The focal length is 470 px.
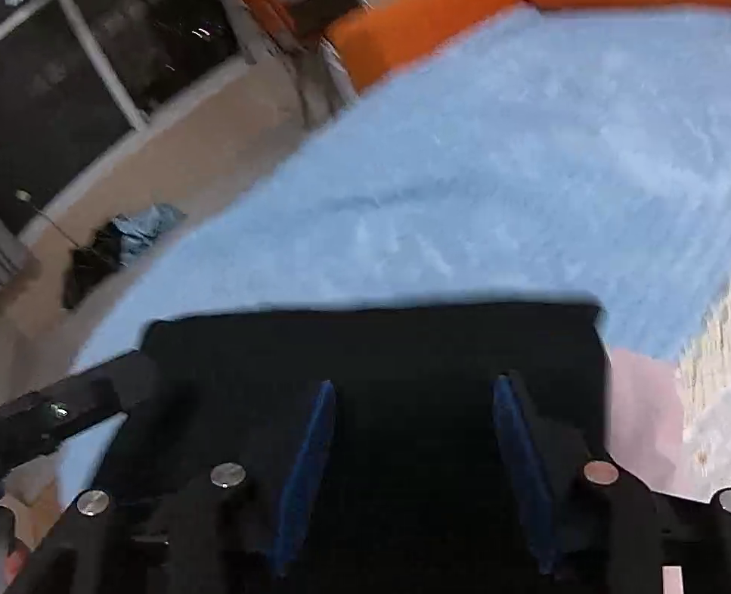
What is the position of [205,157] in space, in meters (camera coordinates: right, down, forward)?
(-0.837, -0.695, 2.228)

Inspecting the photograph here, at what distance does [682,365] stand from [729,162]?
23.4 cm

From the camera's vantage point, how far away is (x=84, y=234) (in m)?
2.038

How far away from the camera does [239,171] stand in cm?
217.0

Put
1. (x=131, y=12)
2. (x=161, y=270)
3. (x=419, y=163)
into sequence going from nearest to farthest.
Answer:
(x=419, y=163)
(x=161, y=270)
(x=131, y=12)

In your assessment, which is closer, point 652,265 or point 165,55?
point 652,265

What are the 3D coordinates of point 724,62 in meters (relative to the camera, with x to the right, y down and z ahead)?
(0.468, -0.305, 0.420)

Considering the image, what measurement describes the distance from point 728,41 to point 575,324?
644 mm

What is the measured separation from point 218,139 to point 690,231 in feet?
7.576

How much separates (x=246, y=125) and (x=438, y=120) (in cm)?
196.8

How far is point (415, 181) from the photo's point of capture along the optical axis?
0.497 m

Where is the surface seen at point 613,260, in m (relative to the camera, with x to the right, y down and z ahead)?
(0.188, -0.026, 0.319)

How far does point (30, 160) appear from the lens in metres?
1.814

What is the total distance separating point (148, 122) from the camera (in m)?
2.116

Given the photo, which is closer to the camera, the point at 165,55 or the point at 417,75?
the point at 417,75

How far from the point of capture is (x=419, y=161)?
0.520 meters

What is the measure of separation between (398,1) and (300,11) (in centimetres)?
104.4

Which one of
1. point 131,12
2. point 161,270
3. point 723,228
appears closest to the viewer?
point 723,228

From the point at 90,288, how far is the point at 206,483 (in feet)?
7.785

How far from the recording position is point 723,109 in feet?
1.205

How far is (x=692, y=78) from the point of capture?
428 millimetres

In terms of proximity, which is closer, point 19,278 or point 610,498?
point 610,498

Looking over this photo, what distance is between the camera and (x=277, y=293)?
47.5 centimetres
